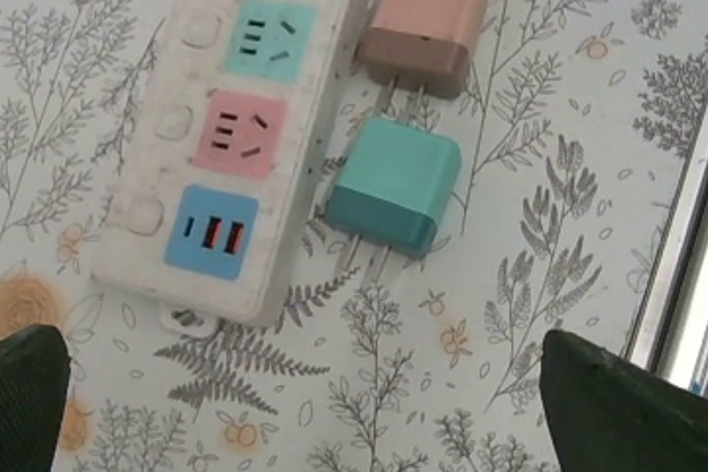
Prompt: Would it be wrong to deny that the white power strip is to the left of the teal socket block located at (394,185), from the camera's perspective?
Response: Yes.

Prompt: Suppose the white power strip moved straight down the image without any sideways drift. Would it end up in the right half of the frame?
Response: No.

